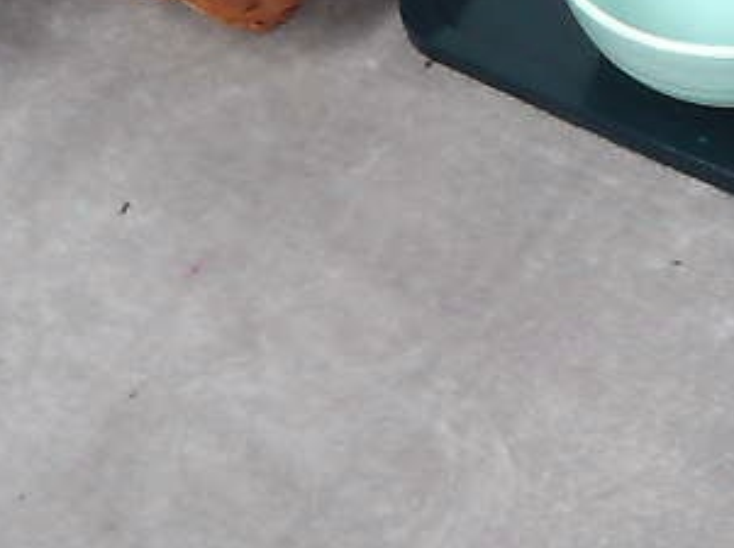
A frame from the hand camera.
How far away does the tabletop seen at (349, 403) sit from the point where this was shot? about 34.0 cm
Estimate the camera's range to the surface at (101, 103). about 43.4 cm
Report the depth value at the surface at (530, 23). about 39.0 cm
depth check: the surface at (484, 454) vs the surface at (69, 93), which is farther the surface at (69, 93)
Measure how far the surface at (530, 23) and the tabletop seen at (349, 403) are from each other. about 14.9 cm
